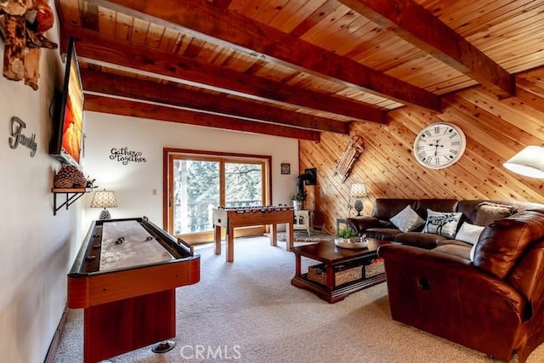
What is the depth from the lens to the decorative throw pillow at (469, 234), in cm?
338.9
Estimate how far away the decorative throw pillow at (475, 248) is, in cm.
185.2
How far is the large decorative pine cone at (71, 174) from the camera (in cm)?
196.3
